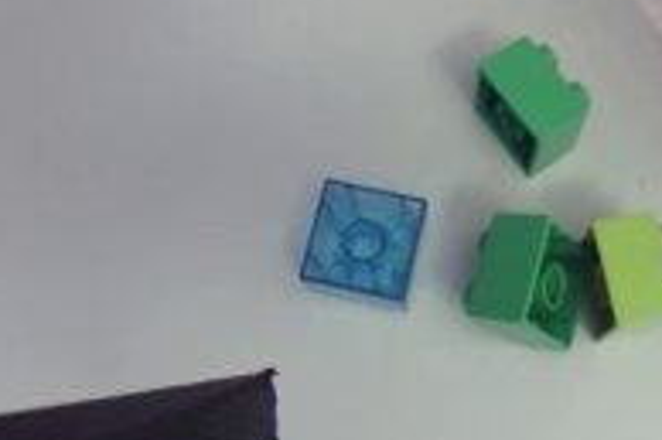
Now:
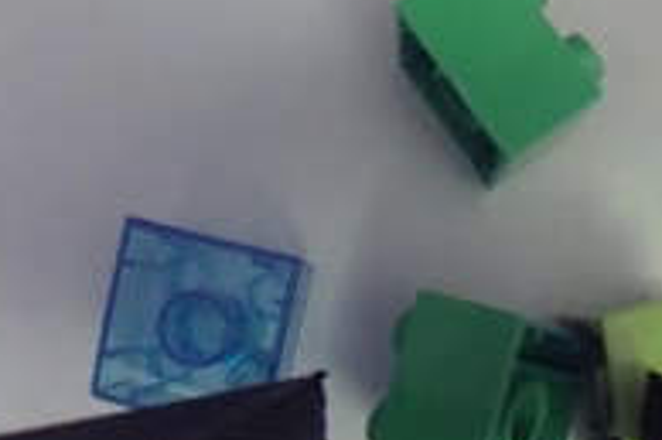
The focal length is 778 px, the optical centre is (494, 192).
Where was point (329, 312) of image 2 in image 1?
[435, 237]
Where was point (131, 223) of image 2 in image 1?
[328, 182]
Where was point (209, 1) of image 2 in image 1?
[358, 69]
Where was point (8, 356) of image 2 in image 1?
[221, 278]
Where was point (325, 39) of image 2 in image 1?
[430, 91]
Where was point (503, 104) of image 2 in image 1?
[536, 112]
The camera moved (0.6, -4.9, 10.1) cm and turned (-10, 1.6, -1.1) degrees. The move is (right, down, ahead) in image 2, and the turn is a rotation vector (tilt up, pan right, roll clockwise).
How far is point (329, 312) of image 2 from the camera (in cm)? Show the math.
Match in image 1: (435, 237)
Lens distortion: small
Corrected for the turn = (435, 237) rotated by (10, -1.6, 1.1) degrees = (413, 99)
Disparity in y = 99 - 312 = -213 px
Pixels from centre = 99 - 192 = -93 px
Depth = (focal length · move down - pixels from centre · move ahead) / disparity = (778 · (-4.9) - (-93) · 10.1) / (-213) = (-3812.2 - (-939.3)) / (-213) = -2872.9 / (-213) = 13.5 cm
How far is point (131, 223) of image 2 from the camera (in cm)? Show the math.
Match in image 1: (328, 182)
Lens distortion: too large to triangulate
Estimated depth ≈ 12.1 cm
